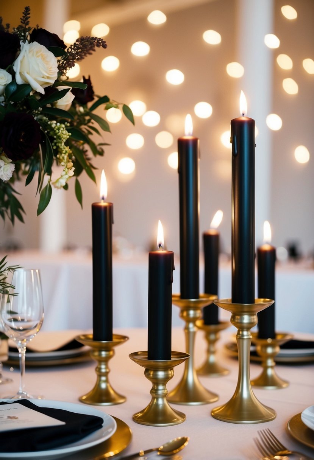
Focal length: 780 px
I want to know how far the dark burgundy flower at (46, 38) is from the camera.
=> 40.8 in
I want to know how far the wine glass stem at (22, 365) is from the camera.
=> 40.4 in
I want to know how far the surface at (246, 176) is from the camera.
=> 38.0 in
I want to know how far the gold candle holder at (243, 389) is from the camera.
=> 37.9 in
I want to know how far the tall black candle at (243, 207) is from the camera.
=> 38.0 in
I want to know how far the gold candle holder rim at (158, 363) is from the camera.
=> 35.8 in
